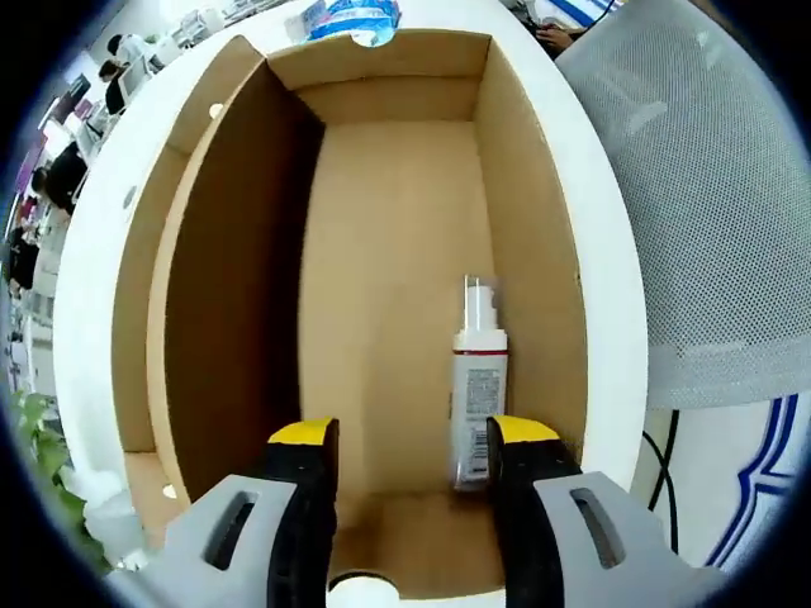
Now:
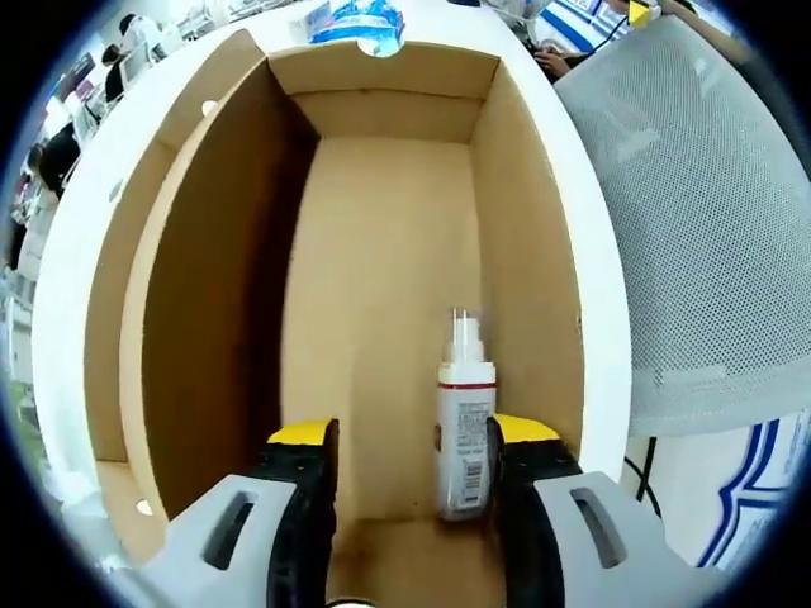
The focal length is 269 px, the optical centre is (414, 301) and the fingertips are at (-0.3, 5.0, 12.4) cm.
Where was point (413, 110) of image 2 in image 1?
[413, 93]
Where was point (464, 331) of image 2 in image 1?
[477, 298]
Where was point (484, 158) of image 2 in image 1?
[485, 133]
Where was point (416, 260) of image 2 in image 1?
[426, 234]
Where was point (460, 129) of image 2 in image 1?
[460, 107]
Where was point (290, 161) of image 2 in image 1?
[298, 151]
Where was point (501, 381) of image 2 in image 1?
[512, 349]
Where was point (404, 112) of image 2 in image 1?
[405, 95]
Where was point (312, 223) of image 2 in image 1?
[323, 208]
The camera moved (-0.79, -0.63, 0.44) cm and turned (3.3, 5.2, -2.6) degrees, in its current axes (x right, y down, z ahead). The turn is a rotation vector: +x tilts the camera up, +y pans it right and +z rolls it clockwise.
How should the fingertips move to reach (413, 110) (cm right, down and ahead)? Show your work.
In image 1: (413, 93)
Lens distortion: too large to triangulate
Estimated depth: about 15.9 cm
Right of the camera: about 0.0 cm
Down from the camera: about -13.8 cm
From the fingertips = (right, down, depth) - fingertips = (0.0, -13.8, 15.9) - (-0.3, 5.0, 12.4) = (0.3, -18.8, 3.5) cm
Between the fingers? no
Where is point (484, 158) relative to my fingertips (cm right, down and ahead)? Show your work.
In image 1: (485, 133)
Lens distortion: too large to triangulate
Estimated depth: about 15.8 cm
Right of the camera: about 4.7 cm
Down from the camera: about -9.6 cm
From the fingertips = (right, down, depth) - fingertips = (4.7, -9.6, 15.8) - (-0.3, 5.0, 12.4) = (5.0, -14.6, 3.4) cm
Between the fingers? no
